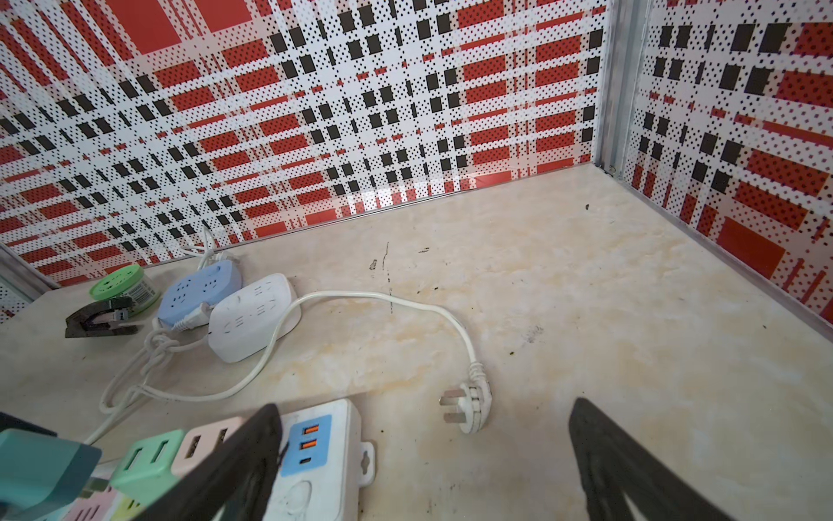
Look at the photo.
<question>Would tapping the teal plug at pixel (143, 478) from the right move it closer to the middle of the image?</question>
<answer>no</answer>
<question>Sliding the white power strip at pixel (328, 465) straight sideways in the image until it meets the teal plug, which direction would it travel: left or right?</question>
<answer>left</answer>
